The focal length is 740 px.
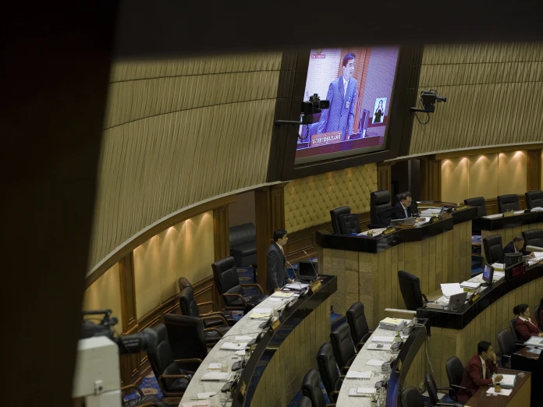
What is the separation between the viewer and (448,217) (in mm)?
10450

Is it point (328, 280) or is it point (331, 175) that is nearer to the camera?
point (328, 280)

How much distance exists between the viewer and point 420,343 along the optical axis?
702 cm

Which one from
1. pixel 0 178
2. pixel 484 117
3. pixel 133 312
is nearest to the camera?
pixel 0 178

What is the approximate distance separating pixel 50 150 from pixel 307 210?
1123cm

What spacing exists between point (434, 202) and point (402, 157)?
5.28 feet

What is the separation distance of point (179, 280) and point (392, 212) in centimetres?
368

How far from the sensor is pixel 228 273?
8.59 m

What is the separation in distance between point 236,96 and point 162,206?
6.43ft

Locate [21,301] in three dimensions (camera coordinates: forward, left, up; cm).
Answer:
(81, 27, -11)

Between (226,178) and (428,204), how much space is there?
3.91 metres

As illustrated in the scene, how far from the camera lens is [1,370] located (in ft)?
2.68

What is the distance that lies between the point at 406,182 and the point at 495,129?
223 cm

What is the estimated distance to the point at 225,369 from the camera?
18.9 ft

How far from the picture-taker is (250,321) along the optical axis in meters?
7.16

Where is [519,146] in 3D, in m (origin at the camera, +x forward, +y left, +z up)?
(14.91, -5.00, 1.14)

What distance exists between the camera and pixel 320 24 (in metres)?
0.71

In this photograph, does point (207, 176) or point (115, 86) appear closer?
point (115, 86)

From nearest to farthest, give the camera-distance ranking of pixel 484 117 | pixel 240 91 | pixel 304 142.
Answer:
pixel 240 91
pixel 304 142
pixel 484 117

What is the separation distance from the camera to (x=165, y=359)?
632 cm

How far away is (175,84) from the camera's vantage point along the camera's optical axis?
24.2ft

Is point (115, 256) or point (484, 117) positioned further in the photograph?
point (484, 117)

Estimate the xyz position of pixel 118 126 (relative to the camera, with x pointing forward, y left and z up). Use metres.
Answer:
(6.07, 1.26, 0.63)
